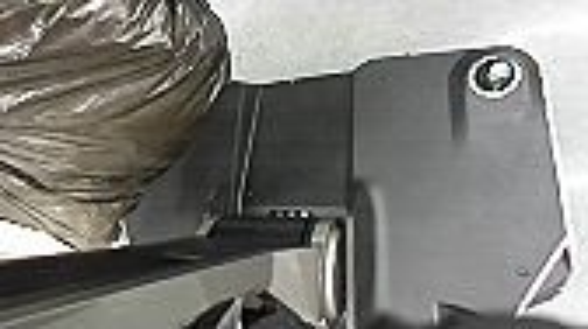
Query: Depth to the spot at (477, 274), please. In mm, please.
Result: Approx. 354 mm
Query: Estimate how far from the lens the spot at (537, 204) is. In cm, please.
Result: Approx. 34.5 cm
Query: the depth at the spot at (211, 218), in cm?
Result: Approx. 41.3 cm
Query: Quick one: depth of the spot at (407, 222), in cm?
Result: Approx. 38.4 cm
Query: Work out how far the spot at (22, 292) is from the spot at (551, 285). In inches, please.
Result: Approx. 17.5 in
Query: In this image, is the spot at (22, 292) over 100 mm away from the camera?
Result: Yes
